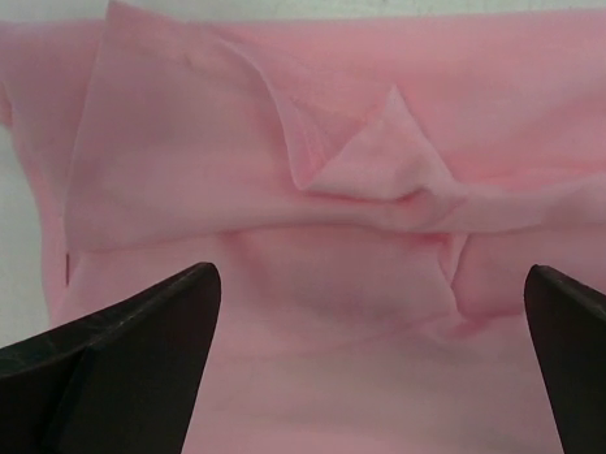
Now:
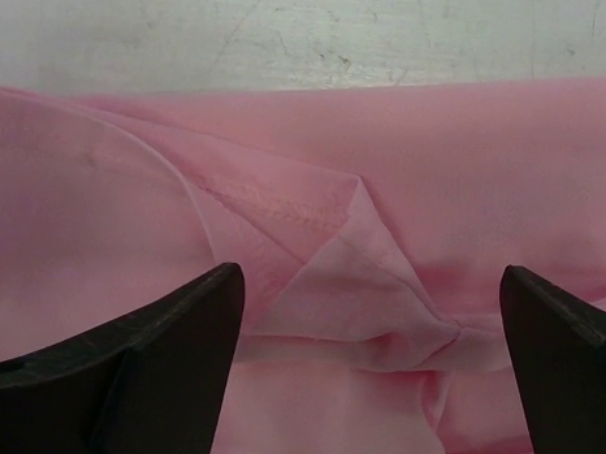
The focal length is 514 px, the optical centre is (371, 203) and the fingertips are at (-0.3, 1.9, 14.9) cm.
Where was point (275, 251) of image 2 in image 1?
[324, 138]
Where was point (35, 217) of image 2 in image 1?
[146, 107]
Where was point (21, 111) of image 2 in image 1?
[140, 23]
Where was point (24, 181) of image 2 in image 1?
[139, 78]
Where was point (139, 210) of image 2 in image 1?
[225, 106]
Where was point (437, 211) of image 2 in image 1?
[455, 111]
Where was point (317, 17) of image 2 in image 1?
out of view
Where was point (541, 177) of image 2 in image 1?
[537, 88]
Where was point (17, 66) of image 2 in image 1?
out of view
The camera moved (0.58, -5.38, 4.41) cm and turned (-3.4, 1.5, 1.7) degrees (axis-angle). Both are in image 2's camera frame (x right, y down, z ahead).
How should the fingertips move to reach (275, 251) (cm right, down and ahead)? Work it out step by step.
Same point in image 1: (324, 138)
Lens distortion: small
With the camera's turn undone = (324, 138) rotated by (3.4, -1.5, -1.7) degrees = (308, 108)
Parallax in y = 108 - 251 = -143 px
Pixels from centre = 108 - 203 = -95 px
Depth = (focal length * move down - pixels from centre * move ahead) / parallax = (514 * (-5.38) - (-95) * 4.41) / (-143) = (-2765.32 - (-418.95)) / (-143) = -2346.37 / (-143) = 16.4 cm
Right of the camera = (x - centre x) * depth / focal length = (275 - 371) * 16.4 / 514 = -3.1 cm
Down from the camera = (y - centre y) * depth / focal length = (251 - 203) * 16.4 / 514 = 1.5 cm
From the fingertips = (right, down, depth) - fingertips = (-3.1, 1.5, 16.4) - (-0.3, 1.9, 14.9) = (-2.8, -0.4, 1.5) cm
Between the fingers? maybe
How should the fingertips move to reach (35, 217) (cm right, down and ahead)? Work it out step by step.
Same point in image 1: (146, 107)
Lens distortion: small
With the camera's turn undone = (146, 107) rotated by (3.4, -1.5, -1.7) degrees = (123, 81)
Parallax in y = 81 - 217 = -136 px
Pixels from centre = 81 - 203 = -122 px
Depth = (focal length * move down - pixels from centre * move ahead) / parallax = (514 * (-5.38) - (-122) * 4.41) / (-136) = (-2765.32 - (-538.02)) / (-136) = -2227.3 / (-136) = 16.4 cm
Right of the camera ≈ -10.9 cm
Down from the camera ≈ 0.5 cm
From the fingertips = (right, down, depth) - fingertips = (-10.9, 0.5, 16.4) - (-0.3, 1.9, 14.9) = (-10.6, -1.4, 1.5) cm
Between the fingers? no
